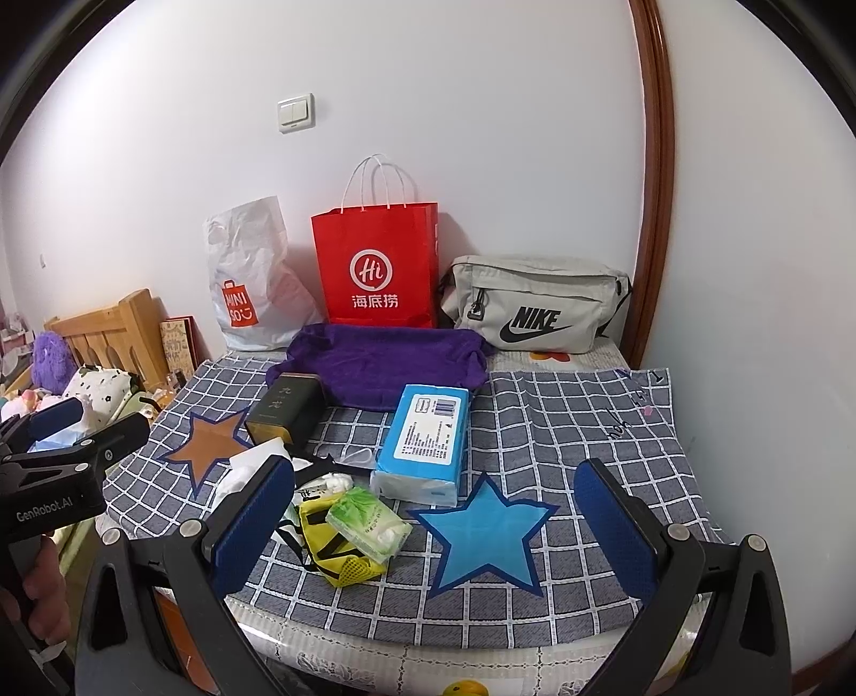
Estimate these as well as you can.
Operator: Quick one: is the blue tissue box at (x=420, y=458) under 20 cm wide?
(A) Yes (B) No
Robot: (A) Yes
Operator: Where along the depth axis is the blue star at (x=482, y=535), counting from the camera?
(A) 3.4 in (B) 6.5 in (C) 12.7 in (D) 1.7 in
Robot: (C) 12.7 in
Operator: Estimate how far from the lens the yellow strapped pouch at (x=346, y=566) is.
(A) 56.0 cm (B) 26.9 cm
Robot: (B) 26.9 cm
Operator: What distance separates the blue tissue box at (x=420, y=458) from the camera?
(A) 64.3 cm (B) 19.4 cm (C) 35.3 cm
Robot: (C) 35.3 cm
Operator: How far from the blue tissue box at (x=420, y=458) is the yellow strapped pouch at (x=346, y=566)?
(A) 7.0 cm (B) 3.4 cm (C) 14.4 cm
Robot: (C) 14.4 cm
